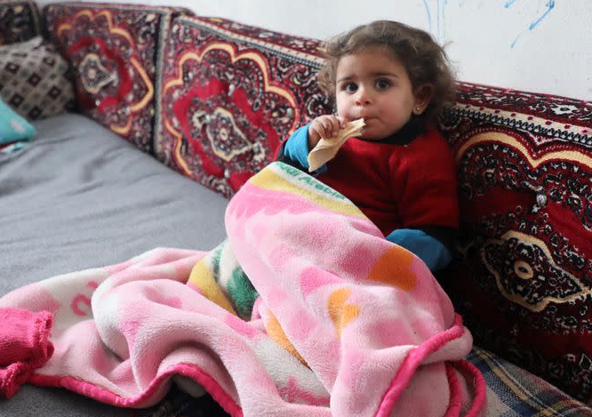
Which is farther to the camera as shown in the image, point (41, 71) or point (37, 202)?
point (41, 71)

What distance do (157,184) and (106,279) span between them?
2.12ft

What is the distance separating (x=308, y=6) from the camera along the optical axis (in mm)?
1607

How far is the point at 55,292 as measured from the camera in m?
1.08

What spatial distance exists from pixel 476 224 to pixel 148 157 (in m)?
1.17

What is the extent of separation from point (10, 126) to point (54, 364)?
123 cm

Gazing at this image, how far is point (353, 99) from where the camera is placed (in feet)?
3.64

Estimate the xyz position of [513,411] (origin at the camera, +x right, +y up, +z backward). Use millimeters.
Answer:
(306, -285, -892)

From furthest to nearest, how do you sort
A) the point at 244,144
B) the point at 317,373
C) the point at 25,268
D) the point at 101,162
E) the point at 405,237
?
the point at 101,162 > the point at 244,144 > the point at 25,268 > the point at 405,237 > the point at 317,373

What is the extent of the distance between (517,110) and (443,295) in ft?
1.06

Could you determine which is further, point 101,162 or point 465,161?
point 101,162

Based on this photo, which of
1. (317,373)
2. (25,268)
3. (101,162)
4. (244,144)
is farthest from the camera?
(101,162)

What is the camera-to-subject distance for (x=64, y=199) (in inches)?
64.2

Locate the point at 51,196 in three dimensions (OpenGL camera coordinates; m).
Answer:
(-0.64, 0.03, -1.64)

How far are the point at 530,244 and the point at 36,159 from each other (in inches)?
57.1

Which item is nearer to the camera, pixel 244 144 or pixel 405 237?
pixel 405 237

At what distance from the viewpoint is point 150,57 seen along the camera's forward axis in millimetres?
1924

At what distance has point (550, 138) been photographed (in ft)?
3.10

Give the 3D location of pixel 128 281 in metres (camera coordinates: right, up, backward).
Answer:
(-0.29, -0.13, -1.09)

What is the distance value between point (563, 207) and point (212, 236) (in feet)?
2.57

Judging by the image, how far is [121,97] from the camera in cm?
208

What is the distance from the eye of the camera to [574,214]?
92 cm

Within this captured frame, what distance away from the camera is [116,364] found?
97cm
